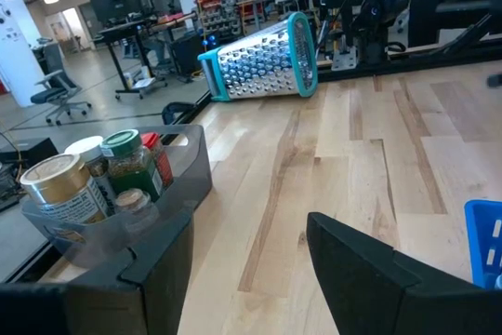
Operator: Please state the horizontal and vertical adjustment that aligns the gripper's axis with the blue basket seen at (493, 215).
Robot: The alignment correction needed for the blue basket seen at (493, 215) in gripper coordinates is 17.5 centimeters to the right and 4.4 centimeters down.
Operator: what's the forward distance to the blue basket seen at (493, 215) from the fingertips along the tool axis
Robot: 8.6 centimeters ahead.
